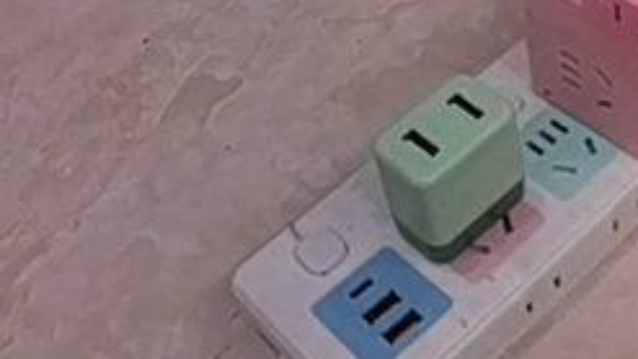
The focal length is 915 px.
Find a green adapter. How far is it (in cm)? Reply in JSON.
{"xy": [456, 168], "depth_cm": 26.3}
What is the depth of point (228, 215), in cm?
35.5
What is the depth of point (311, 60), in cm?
40.4
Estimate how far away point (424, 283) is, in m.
0.287
